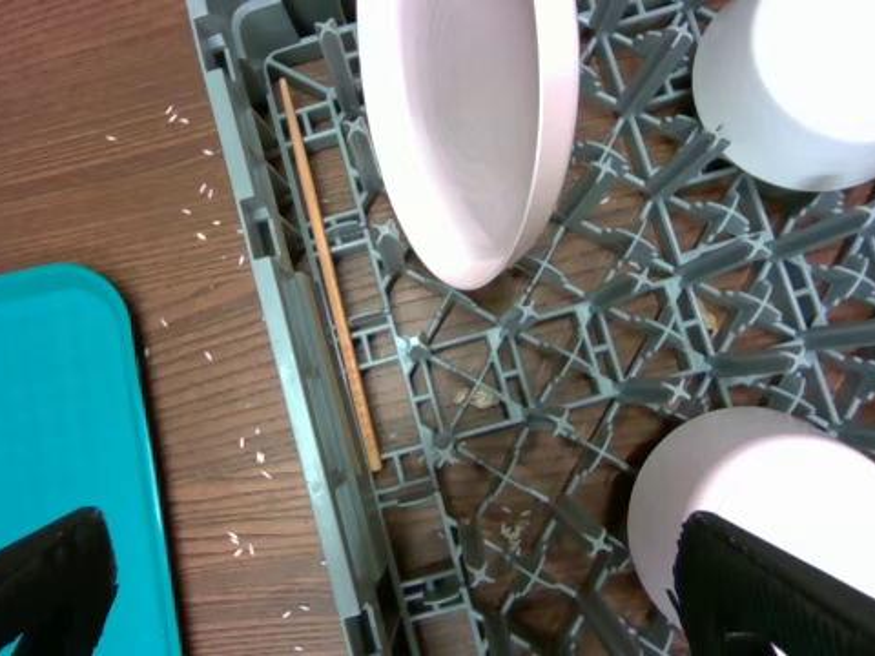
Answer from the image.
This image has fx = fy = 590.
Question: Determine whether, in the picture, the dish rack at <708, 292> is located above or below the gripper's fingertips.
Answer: above

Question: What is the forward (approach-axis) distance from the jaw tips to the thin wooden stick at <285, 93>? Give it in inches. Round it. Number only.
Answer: 12

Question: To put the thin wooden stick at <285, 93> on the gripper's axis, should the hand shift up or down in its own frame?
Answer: up

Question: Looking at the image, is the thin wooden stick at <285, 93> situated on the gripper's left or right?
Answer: left

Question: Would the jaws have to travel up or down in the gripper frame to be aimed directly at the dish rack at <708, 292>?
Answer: down

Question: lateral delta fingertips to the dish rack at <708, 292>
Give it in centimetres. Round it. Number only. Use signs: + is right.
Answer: 18

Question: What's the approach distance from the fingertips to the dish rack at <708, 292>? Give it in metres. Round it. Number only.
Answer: 0.24

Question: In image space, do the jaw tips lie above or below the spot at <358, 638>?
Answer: above

